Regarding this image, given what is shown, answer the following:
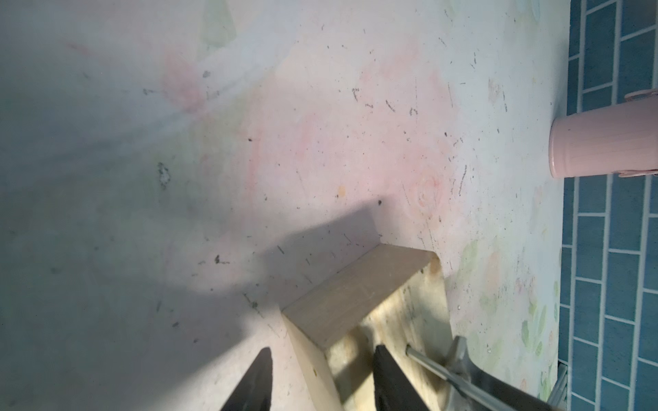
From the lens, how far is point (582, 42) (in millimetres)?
428

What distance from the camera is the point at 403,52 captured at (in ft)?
0.506

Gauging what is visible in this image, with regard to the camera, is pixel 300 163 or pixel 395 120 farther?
pixel 395 120

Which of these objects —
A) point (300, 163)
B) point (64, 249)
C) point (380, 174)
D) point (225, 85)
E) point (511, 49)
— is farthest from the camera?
point (511, 49)

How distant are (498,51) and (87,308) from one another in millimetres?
360

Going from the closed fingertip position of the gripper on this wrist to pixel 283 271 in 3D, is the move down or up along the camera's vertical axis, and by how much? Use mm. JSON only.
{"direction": "up", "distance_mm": 27}

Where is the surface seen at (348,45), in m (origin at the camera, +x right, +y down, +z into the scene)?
(0.015, -0.091, 0.127)

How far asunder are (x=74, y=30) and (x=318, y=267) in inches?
4.71

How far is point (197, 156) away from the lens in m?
0.090

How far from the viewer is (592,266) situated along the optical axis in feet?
1.508

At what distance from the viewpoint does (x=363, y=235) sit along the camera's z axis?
0.464 feet

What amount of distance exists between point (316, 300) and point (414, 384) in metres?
0.059

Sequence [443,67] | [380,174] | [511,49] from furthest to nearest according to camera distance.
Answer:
[511,49] > [443,67] > [380,174]

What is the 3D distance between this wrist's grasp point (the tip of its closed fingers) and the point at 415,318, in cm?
4.6

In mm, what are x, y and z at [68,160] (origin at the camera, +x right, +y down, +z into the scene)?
(-78, -18, 71)

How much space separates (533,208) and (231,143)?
16.36 inches

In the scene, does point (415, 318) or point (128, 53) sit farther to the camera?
point (415, 318)

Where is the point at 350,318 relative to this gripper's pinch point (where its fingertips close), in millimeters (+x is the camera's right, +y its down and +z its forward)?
(12, -14, -2)

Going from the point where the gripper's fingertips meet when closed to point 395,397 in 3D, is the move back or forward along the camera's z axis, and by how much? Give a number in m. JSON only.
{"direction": "back", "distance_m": 0.029}

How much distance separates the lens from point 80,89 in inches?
2.81

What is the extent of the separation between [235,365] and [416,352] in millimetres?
81

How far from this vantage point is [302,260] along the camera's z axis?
0.388 ft

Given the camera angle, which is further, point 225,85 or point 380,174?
point 380,174

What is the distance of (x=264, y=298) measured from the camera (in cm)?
10.8

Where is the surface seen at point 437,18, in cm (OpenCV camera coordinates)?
(8.7, -14.2, 17.3)

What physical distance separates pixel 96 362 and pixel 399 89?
19.5cm

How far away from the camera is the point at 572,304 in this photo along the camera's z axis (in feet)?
1.626
